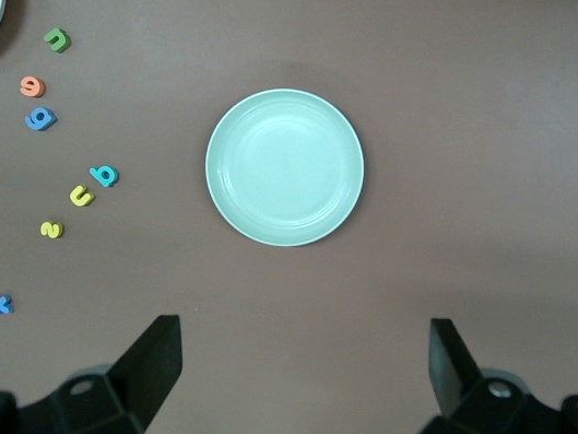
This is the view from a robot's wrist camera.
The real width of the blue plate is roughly 0.199 m.
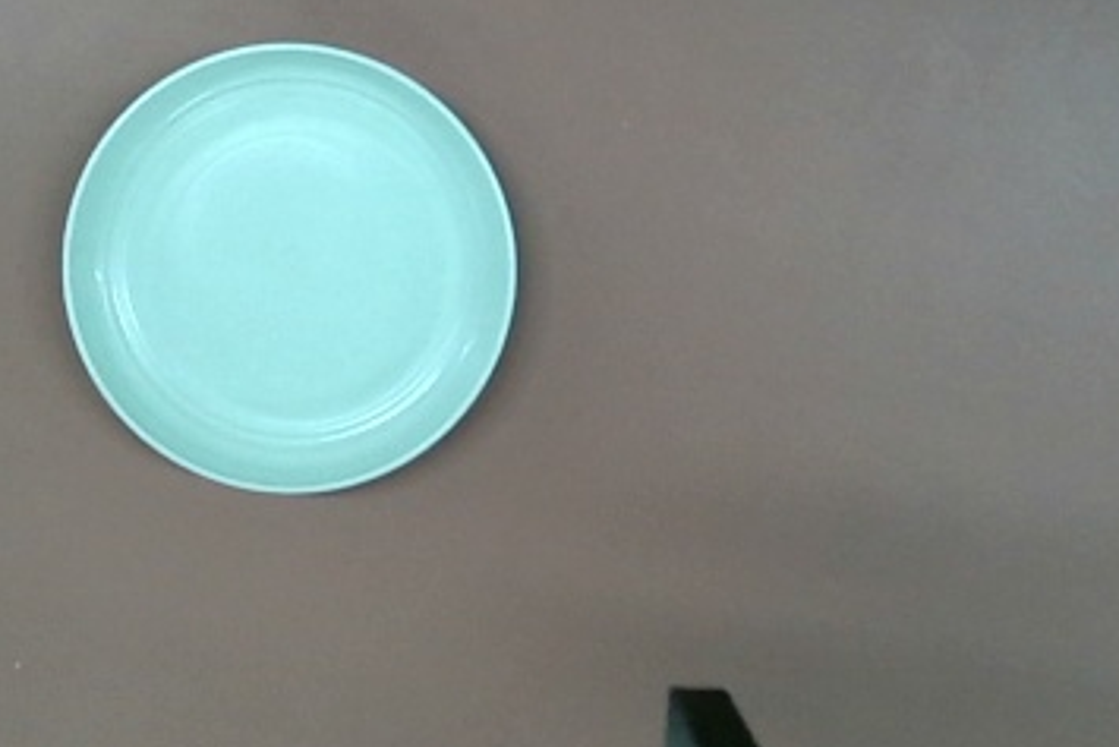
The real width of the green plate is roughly 0.199 m.
